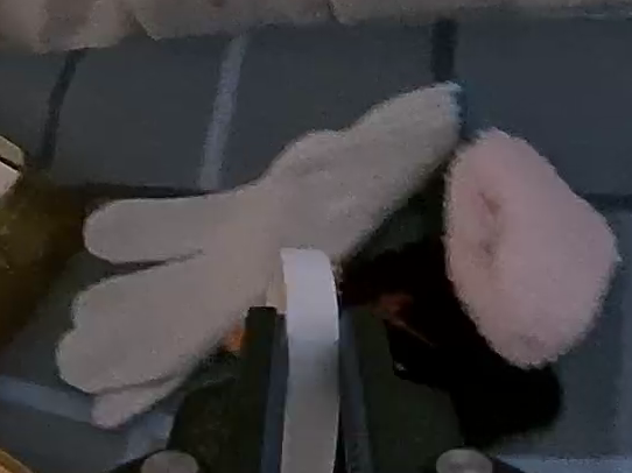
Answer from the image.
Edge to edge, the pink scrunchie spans 5.0 centimetres.
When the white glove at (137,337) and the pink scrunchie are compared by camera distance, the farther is the white glove.
